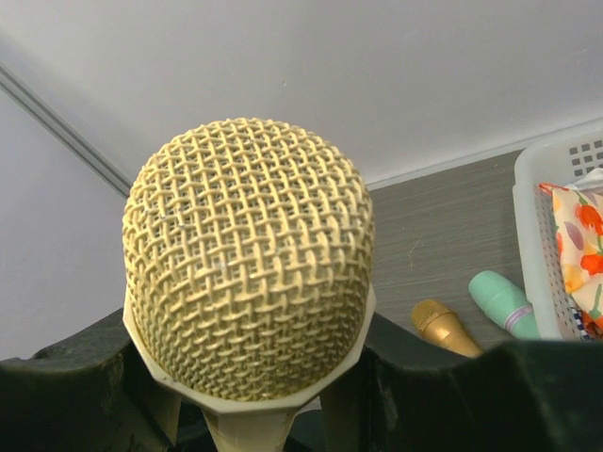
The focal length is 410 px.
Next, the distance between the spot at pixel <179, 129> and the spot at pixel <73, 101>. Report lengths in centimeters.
About 22.5cm

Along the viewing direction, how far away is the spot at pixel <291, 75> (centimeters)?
About 64.3cm

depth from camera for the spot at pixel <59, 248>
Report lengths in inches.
About 30.1in

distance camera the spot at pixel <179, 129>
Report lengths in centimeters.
About 77.0cm

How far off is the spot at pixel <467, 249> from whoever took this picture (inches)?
About 22.0in

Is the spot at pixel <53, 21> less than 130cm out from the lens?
Yes

